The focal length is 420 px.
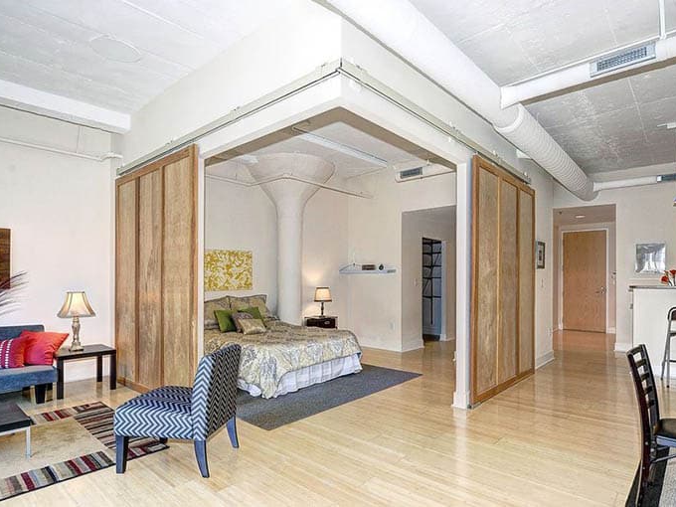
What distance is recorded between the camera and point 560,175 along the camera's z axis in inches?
222

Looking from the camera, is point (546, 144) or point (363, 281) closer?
point (546, 144)

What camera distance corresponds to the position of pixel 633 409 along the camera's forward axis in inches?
165

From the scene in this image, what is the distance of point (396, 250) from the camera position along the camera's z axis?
757cm

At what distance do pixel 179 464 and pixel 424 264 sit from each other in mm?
6854

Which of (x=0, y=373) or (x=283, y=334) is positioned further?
(x=283, y=334)

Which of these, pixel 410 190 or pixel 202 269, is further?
pixel 410 190

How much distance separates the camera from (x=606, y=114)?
4758 mm

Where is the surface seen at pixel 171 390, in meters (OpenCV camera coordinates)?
(-1.30, 1.07, 3.34)

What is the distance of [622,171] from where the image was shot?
7248mm

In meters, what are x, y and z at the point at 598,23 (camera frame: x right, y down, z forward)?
(1.93, -1.70, 3.08)

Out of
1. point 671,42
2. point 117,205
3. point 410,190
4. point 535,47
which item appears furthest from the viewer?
point 410,190

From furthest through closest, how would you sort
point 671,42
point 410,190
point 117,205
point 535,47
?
point 410,190 → point 117,205 → point 535,47 → point 671,42

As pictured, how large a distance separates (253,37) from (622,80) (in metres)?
3.41

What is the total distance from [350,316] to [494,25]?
600 cm

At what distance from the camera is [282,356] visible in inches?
190

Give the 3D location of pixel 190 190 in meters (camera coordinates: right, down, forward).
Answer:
(-1.43, -0.61, 4.14)

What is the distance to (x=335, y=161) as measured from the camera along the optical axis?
695 centimetres

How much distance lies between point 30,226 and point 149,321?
1945 millimetres

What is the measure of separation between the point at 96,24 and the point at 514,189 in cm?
473

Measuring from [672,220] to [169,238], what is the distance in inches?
302

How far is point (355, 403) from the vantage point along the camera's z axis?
14.7 feet

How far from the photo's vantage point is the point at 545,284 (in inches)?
276
